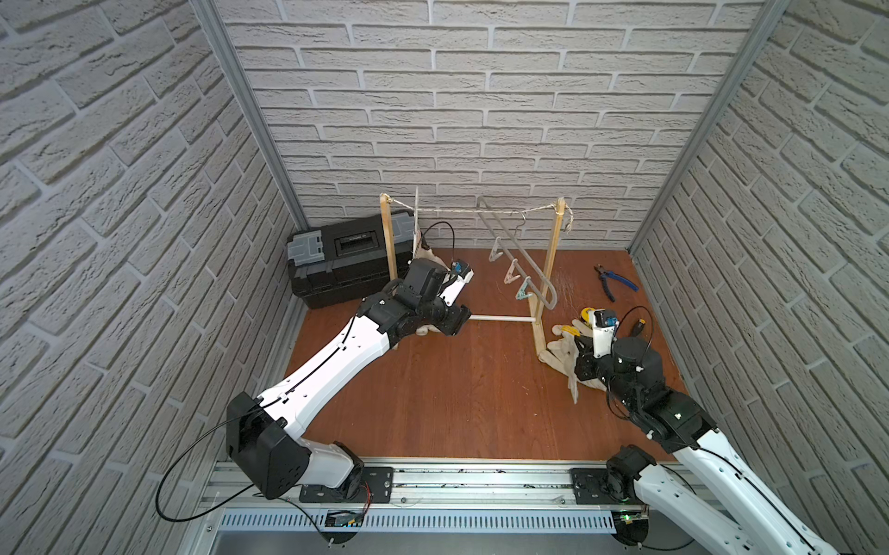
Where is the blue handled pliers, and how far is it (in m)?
(604, 274), 1.140 m
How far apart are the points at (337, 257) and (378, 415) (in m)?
0.45
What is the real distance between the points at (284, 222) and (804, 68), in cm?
132.2
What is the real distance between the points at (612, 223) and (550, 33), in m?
0.65
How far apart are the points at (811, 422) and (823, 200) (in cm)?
41.7
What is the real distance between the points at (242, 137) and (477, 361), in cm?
85.4
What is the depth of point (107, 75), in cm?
51.7
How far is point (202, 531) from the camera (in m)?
0.70
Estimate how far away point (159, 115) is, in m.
0.61
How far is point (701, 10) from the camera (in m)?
0.72
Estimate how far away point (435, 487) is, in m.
0.77
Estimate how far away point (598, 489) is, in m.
0.75
